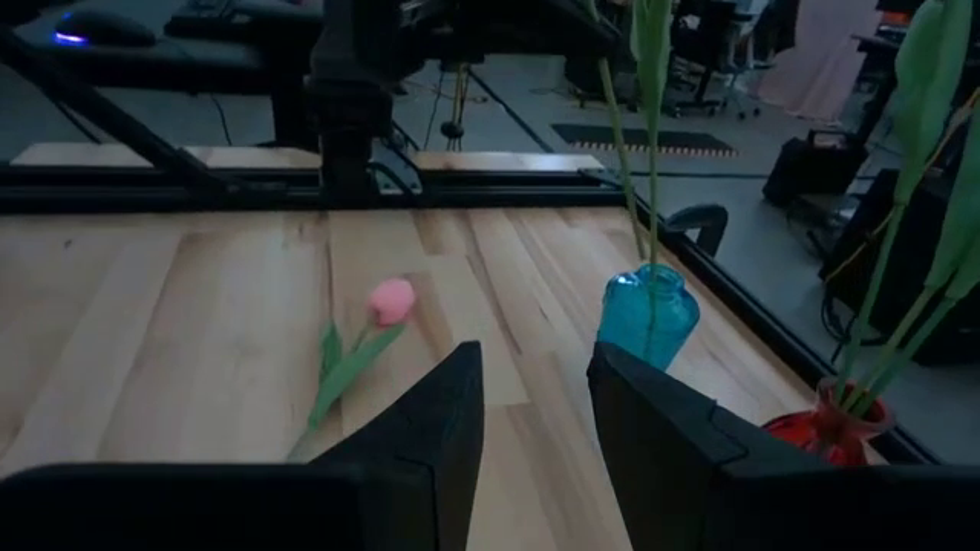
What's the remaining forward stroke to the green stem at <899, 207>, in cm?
Roughly 14.9 centimeters ahead of the tips.

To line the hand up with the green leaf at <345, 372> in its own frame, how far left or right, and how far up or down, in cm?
Shift 11.6 centimeters to the left and 12.8 centimeters down.

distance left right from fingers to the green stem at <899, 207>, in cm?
19.5 centimeters to the right or so.

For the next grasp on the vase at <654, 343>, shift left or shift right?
It's right for the vase at <654, 343>.

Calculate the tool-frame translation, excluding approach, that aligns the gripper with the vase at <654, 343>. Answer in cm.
The sideways and vertical offset from the gripper's axis to the vase at <654, 343> is 10.4 centimeters to the right and 11.3 centimeters down.

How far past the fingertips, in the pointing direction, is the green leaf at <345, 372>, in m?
That'd be 0.204 meters.

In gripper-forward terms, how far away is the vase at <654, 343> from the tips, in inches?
I'd say 8.6 inches.

